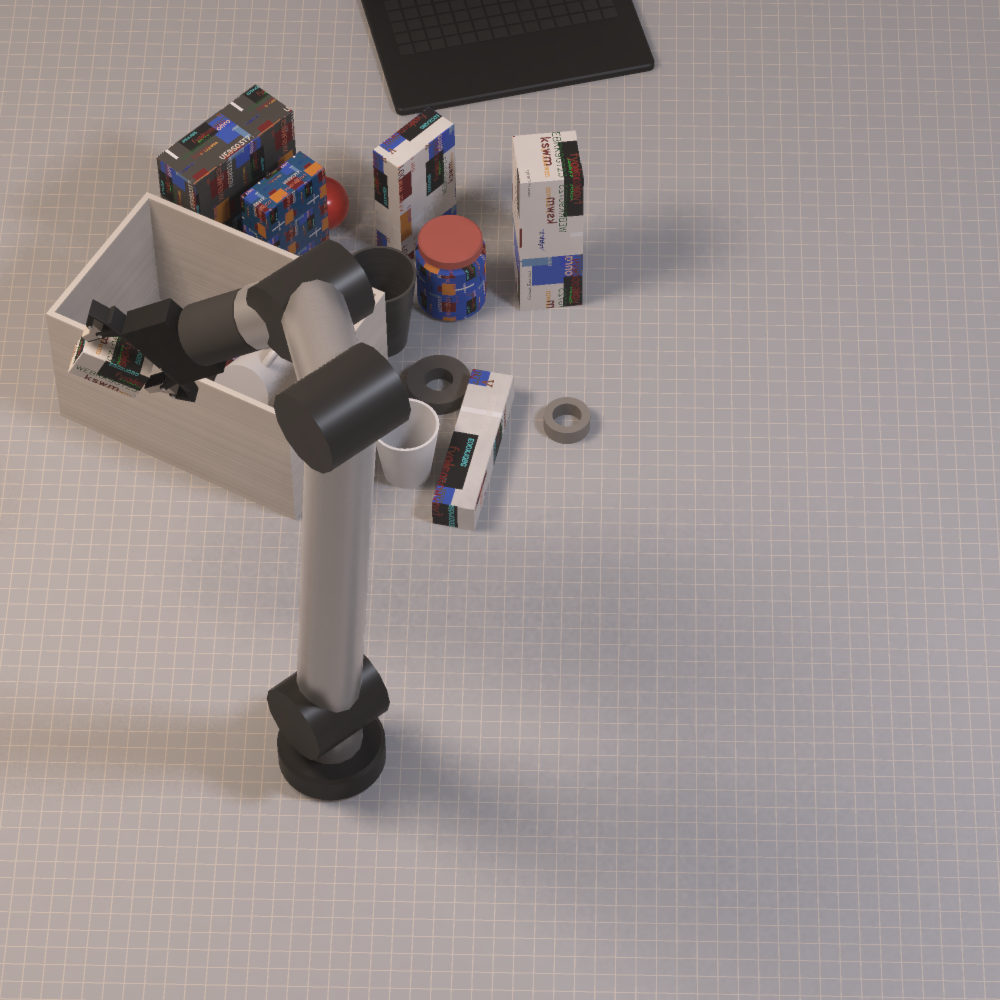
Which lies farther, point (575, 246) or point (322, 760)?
point (575, 246)

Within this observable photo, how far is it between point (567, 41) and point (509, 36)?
2.70 inches

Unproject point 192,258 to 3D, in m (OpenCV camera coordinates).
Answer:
(-0.337, -0.265, 4.507)

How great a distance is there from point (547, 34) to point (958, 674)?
39.88 inches

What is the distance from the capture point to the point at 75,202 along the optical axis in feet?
15.40

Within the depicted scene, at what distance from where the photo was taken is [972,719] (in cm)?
423.8

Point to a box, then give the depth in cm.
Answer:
[111,364], 406.6 cm

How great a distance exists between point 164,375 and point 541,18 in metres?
0.95

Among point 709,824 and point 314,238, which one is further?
point 314,238

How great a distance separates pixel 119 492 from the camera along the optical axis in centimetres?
443.1

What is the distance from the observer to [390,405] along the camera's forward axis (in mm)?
3686

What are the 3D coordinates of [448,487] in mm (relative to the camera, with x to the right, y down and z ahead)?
(-55, -13, 4384)

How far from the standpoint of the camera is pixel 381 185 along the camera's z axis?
179.07 inches

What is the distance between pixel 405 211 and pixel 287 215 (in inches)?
5.99

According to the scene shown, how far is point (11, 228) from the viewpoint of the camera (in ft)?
15.32

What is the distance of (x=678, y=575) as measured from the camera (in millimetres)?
4356

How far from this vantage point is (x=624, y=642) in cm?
430.2

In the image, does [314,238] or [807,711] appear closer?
[807,711]

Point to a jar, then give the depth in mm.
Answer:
(451, 268), 4506 mm
